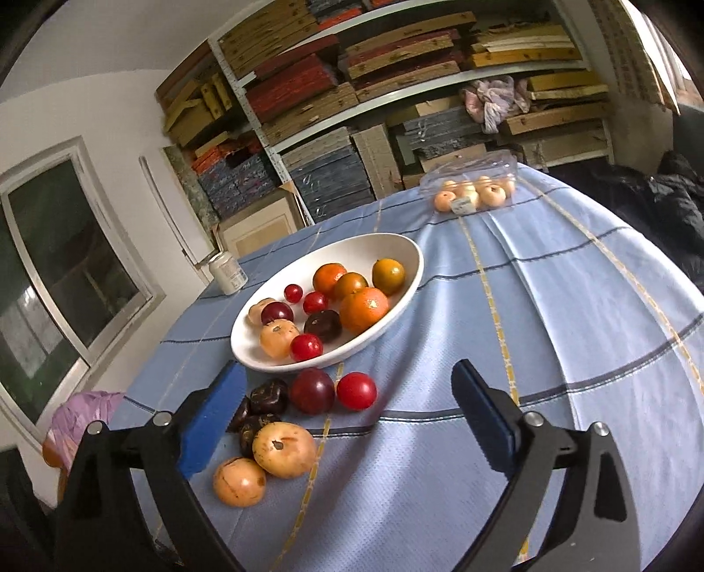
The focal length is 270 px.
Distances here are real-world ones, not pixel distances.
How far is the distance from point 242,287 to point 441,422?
52.4 centimetres

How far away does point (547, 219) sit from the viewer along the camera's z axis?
29.5 centimetres

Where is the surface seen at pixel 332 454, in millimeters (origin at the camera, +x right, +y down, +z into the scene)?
(-12, 128, 182)

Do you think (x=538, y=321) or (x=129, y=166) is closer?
(x=538, y=321)

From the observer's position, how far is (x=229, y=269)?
1.812 ft

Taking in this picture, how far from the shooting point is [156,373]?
412 mm

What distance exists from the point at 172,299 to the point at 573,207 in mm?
1738

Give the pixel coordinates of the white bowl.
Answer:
(396, 303)

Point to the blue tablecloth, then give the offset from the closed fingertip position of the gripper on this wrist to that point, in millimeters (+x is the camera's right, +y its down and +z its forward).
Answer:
[549,308], offset (181, -20, 64)

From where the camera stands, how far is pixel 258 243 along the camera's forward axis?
5.124 feet

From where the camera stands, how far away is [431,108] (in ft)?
3.597

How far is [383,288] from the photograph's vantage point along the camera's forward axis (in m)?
0.294

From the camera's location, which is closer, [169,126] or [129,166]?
[129,166]

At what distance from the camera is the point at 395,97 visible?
1058mm

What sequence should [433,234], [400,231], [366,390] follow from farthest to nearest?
[400,231] → [433,234] → [366,390]

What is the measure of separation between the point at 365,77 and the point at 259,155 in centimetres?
77.3

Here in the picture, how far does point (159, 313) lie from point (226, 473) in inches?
57.22

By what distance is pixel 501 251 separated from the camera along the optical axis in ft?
0.956

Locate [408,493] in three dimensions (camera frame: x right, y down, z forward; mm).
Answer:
(39, 130, 134)
